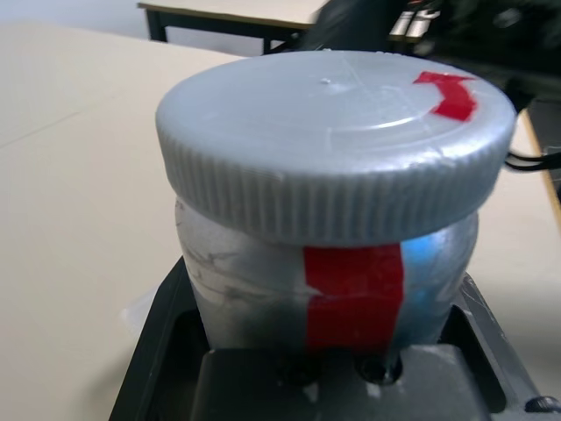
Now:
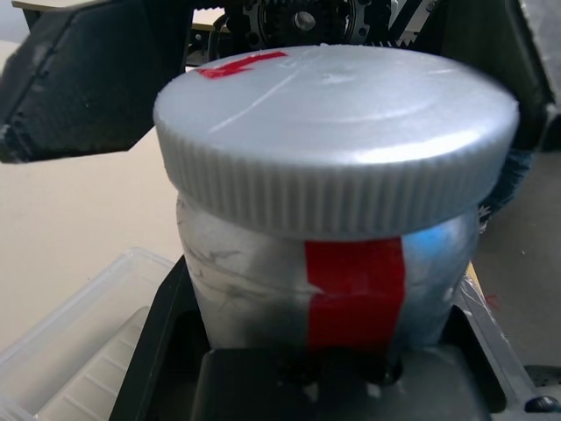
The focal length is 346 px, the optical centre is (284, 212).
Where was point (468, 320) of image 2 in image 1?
on the gripper
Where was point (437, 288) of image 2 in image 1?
on the gripper
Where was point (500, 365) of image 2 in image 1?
on the gripper
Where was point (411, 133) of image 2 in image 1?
moved
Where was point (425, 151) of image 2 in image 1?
moved
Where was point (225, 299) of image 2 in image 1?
on the gripper
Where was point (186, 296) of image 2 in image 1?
on the gripper
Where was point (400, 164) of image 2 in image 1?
moved
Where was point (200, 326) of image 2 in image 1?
on the gripper
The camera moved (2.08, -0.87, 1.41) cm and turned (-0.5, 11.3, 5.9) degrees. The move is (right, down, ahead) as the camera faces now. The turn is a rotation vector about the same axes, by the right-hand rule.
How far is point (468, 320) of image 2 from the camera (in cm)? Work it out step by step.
In image 1: it moves with the camera, so can't triangulate
Estimated depth: about 7.4 cm
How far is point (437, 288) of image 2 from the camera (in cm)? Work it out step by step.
In image 1: it moves with the camera, so can't triangulate
Estimated depth: about 6.1 cm
